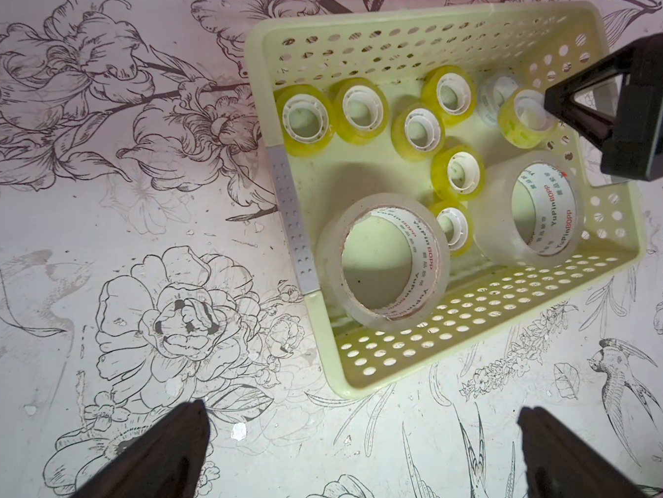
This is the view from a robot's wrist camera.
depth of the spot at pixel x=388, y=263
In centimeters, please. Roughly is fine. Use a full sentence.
From the lens, the spot at pixel x=388, y=263 is about 28 cm away.
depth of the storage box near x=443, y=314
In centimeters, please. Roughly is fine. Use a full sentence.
From the lens, the storage box near x=443, y=314 is about 26 cm away.
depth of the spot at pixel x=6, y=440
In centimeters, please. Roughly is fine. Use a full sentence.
From the lens, the spot at pixel x=6, y=440 is about 22 cm away.
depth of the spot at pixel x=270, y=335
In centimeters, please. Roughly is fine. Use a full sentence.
From the lens, the spot at pixel x=270, y=335 is about 26 cm away.
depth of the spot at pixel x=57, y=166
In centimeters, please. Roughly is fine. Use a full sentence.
From the lens, the spot at pixel x=57, y=166 is about 23 cm away.
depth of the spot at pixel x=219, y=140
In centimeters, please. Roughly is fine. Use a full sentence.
From the lens, the spot at pixel x=219, y=140 is about 25 cm away.
